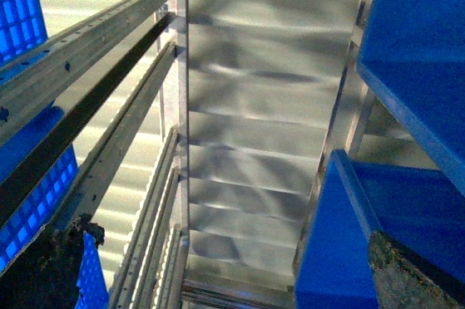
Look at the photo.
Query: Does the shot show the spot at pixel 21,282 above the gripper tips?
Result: no
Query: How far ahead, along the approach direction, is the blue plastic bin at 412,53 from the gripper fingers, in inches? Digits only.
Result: 13.5
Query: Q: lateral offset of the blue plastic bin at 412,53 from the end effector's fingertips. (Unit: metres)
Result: 0.253 right
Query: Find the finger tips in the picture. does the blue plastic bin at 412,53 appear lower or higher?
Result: higher
